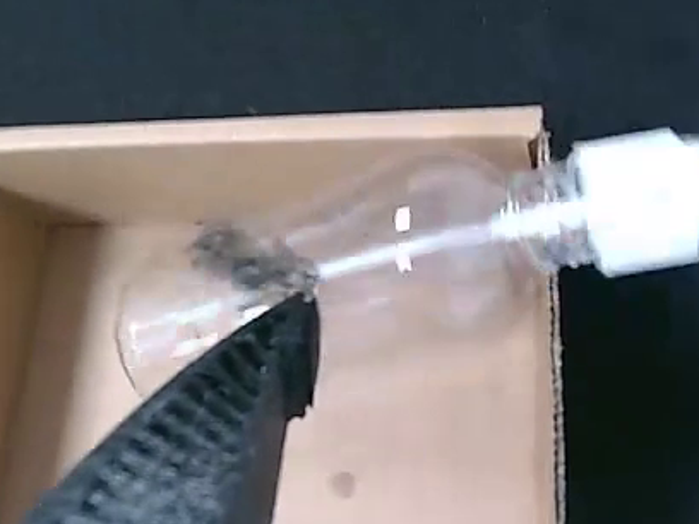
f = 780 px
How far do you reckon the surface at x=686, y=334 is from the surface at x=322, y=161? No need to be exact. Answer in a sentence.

The segment joining the surface at x=686, y=334 and the surface at x=322, y=161 has a length of 10 cm.

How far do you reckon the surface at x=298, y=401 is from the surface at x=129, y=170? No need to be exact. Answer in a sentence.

The segment joining the surface at x=298, y=401 and the surface at x=129, y=170 has a length of 11 cm.

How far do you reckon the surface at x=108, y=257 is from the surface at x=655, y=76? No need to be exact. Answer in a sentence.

The segment joining the surface at x=108, y=257 and the surface at x=655, y=76 has a length of 17 cm.

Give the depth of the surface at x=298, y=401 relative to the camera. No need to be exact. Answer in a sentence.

The surface at x=298, y=401 has a depth from the camera of 12 cm.

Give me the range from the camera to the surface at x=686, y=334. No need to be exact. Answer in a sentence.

Measured from the camera, the surface at x=686, y=334 is 19 cm away.

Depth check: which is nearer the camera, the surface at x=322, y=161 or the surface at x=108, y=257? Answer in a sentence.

Between the surface at x=322, y=161 and the surface at x=108, y=257, the lens is nearest to the surface at x=322, y=161.

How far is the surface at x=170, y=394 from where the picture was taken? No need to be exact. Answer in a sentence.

The scene depth at the surface at x=170, y=394 is 11 cm.

